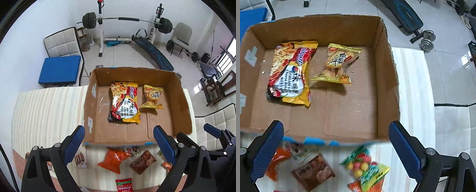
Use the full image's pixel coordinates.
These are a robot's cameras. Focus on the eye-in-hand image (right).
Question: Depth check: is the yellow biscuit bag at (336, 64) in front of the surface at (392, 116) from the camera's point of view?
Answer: no

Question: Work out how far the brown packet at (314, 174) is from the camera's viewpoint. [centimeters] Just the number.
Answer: 25.9

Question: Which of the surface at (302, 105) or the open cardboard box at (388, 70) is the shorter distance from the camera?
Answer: open cardboard box at (388, 70)

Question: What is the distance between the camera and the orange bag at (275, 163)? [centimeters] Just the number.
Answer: 24.8

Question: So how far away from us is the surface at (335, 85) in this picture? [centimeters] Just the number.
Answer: 31.8

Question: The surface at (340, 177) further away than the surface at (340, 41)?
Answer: no

